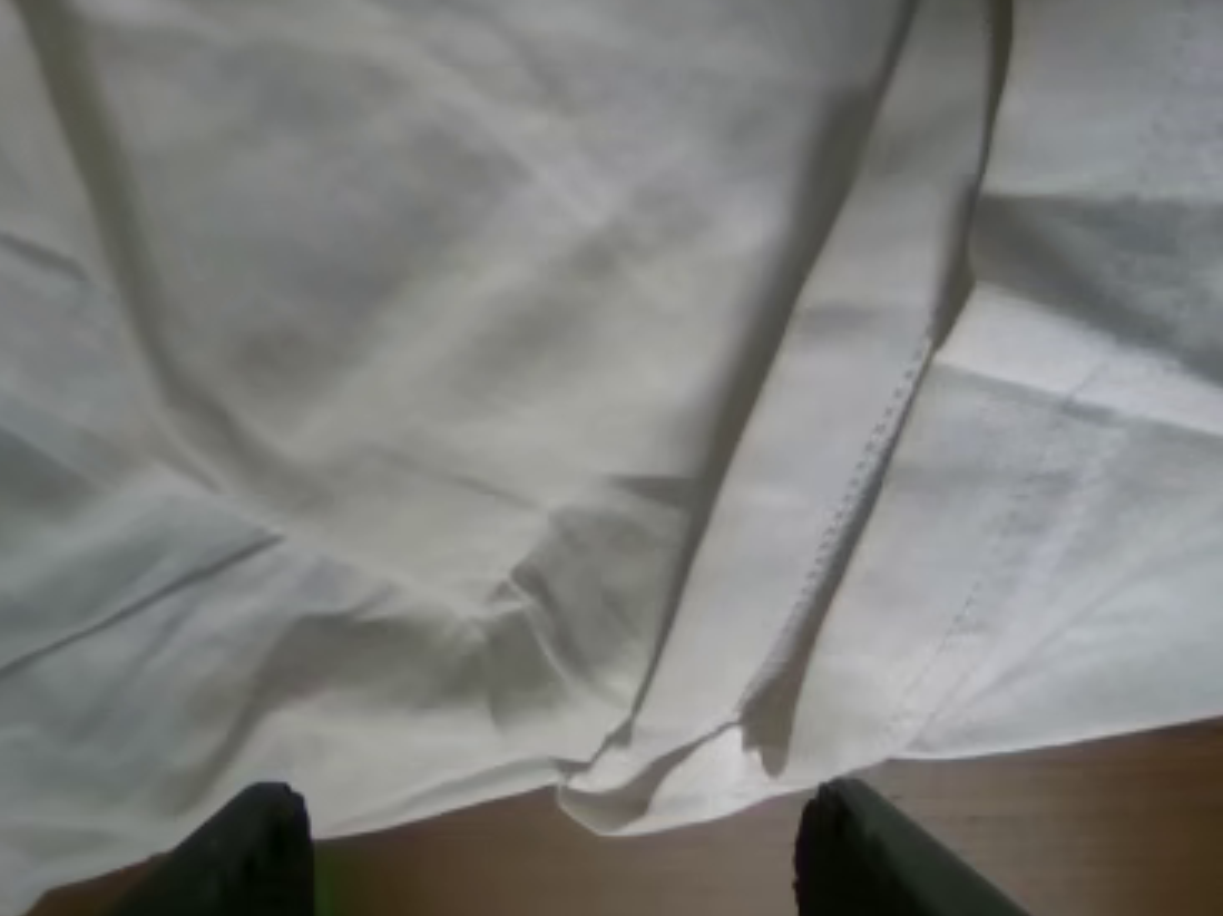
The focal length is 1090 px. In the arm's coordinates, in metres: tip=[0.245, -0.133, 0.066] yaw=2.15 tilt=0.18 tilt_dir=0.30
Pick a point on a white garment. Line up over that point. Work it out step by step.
White garment: at (275, 185)
Spot straight below the gripper: (576, 374)
Gap right in the picture ≈ -0.040 m
Gap up in the picture ≈ 0.028 m
Picture right, in the arm's axes = (cos(yaw), sin(yaw)) = (cos(2.15), sin(2.15)) = (-0.547, 0.837)
Picture up, in the arm's axes = (-sin(yaw), cos(yaw)) = (-0.837, -0.547)
Move = gap right × picture right + gap up × picture up = -0.040 × (-0.547, 0.837) + 0.028 × (-0.837, -0.547) = (-0.002, -0.049) m
Goal = tip + move = (0.245, -0.133) + (-0.002, -0.049) = (0.243, -0.182) m
Length of the move = √((-0.002)² + (-0.049)²) = 0.049 m
Already lined up (within 0.02 m)? 0.049 ≥ 0.02, so no
